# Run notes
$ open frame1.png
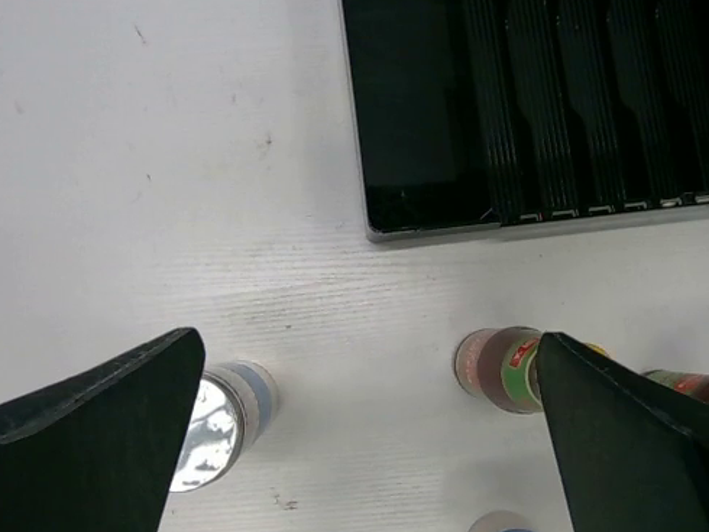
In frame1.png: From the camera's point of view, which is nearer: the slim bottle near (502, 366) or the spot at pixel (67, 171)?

slim bottle near (502, 366)

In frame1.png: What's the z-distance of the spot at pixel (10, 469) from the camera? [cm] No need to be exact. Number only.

8

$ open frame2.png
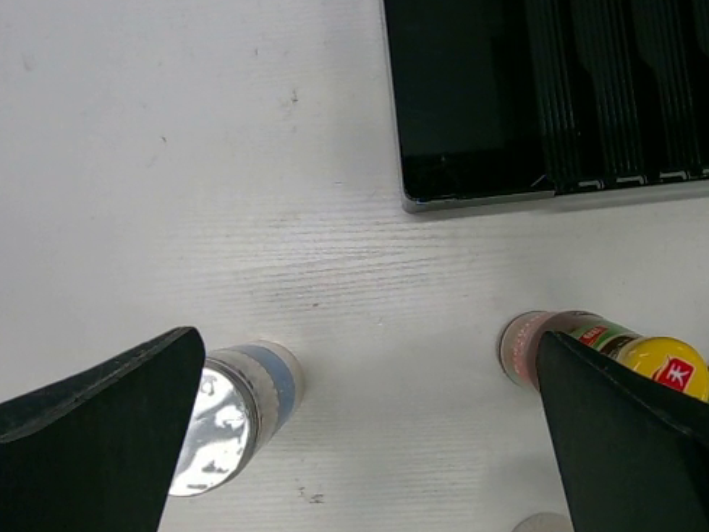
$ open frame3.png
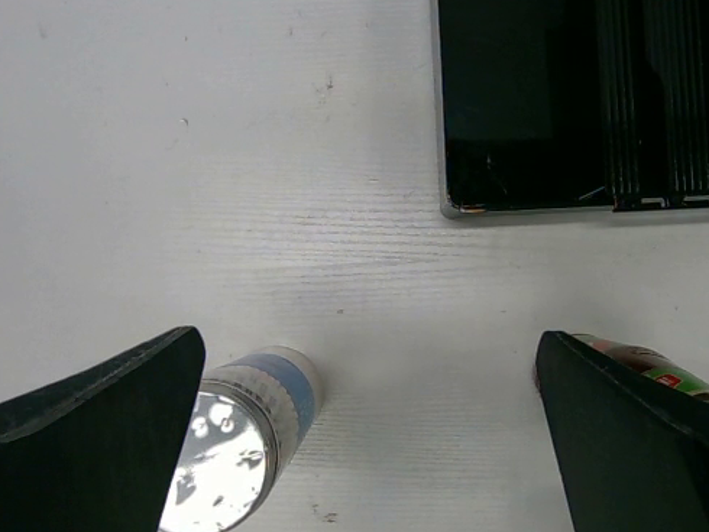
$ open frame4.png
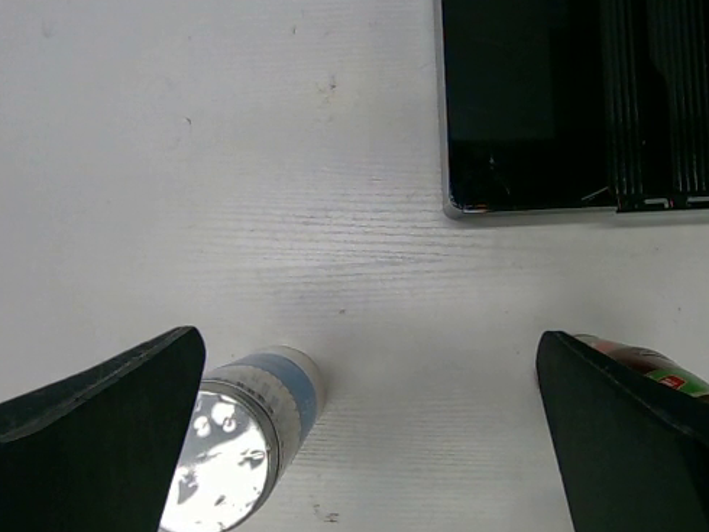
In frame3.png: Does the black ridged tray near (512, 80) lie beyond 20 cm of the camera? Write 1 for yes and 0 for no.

1

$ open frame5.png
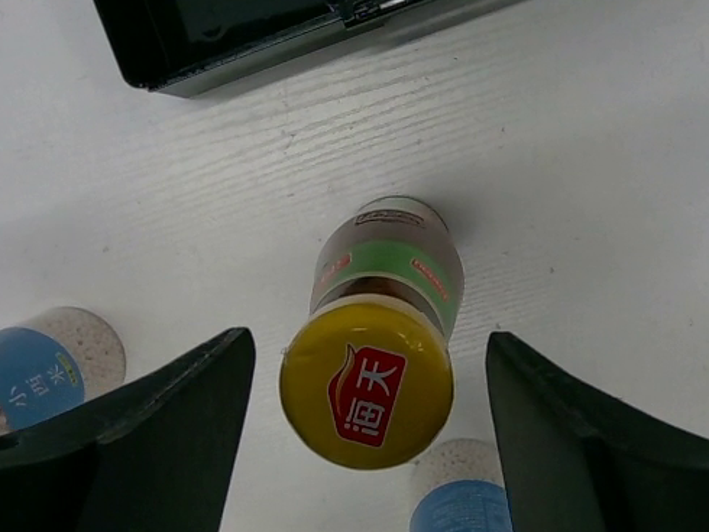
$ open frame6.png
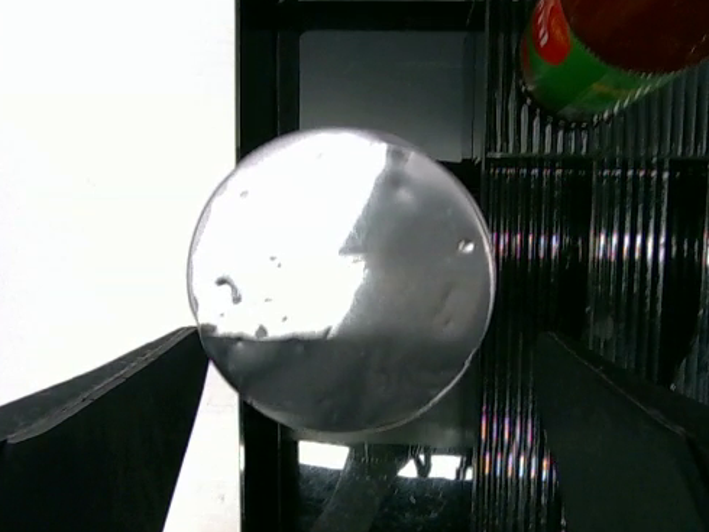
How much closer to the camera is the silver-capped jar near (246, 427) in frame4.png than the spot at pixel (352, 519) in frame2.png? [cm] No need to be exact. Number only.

16

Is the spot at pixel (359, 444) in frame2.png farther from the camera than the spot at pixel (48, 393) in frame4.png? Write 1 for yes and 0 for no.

1

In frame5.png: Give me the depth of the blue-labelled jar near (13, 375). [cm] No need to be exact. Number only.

24

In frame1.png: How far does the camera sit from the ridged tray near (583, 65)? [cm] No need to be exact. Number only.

45

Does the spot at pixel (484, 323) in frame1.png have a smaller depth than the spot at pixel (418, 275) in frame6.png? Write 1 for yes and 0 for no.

0

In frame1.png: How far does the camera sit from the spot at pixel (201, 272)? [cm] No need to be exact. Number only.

43

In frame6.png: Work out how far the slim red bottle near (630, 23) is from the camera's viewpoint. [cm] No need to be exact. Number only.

13

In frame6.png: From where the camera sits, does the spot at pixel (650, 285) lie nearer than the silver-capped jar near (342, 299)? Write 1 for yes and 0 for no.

0

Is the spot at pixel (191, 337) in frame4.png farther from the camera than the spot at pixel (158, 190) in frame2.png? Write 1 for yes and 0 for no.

0

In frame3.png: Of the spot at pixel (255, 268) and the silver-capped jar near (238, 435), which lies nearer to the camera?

silver-capped jar near (238, 435)

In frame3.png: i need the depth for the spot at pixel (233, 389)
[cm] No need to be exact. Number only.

22

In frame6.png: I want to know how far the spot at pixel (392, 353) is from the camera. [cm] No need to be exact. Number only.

10

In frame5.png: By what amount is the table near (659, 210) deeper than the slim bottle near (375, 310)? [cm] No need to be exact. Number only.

17

